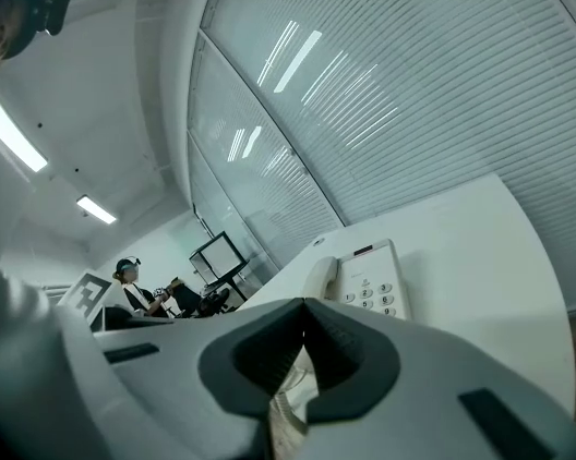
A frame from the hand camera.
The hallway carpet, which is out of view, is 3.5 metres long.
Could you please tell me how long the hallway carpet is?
The hallway carpet is 3.5 metres long.
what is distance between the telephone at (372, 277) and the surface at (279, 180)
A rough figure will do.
81 cm
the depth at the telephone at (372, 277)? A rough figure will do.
24 cm
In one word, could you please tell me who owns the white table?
Unknown
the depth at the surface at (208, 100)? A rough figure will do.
104 cm
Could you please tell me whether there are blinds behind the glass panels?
Yes, there are.
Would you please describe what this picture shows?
A gripper is in front of a white table with a corded telephone on it, in an office-like room with glass panels, blinds, ceiling lights and a person in the background.
